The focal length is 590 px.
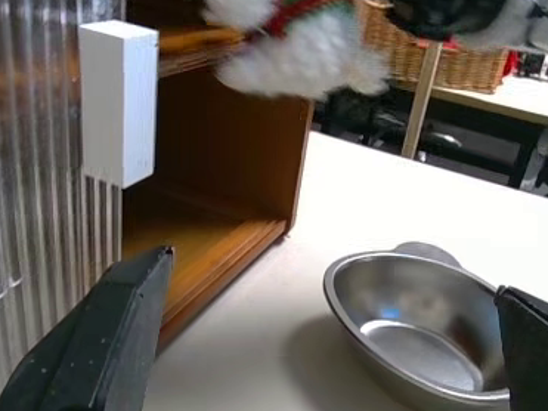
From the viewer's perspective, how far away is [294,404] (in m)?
0.318

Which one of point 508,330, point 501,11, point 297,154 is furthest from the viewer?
point 297,154

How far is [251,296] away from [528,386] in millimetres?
321

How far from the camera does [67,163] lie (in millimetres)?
209

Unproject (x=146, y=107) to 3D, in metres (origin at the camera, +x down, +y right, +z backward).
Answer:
(-0.035, -0.045, -0.210)

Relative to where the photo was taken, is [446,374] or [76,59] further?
[446,374]

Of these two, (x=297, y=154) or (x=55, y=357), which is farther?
(x=297, y=154)

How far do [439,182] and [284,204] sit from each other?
0.841 feet

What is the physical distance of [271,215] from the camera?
1.530 ft

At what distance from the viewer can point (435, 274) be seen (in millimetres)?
392

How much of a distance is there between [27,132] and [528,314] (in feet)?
0.523

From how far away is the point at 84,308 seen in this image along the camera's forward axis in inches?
3.20

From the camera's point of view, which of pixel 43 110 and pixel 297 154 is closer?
pixel 43 110

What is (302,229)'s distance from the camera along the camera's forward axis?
49.7cm

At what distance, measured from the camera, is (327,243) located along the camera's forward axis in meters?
0.483

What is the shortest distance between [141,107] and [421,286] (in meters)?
0.254

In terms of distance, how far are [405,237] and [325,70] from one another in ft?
0.824

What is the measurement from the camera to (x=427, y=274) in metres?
0.393

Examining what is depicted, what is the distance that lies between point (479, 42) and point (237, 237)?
0.683ft

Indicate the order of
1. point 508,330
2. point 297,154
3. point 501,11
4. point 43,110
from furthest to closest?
point 297,154 > point 501,11 > point 43,110 > point 508,330

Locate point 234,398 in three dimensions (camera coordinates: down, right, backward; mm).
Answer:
(107, -22, -319)

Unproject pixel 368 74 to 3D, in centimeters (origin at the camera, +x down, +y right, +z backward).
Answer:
(-7.0, 5.1, -31.4)

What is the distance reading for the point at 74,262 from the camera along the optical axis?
23.0 cm
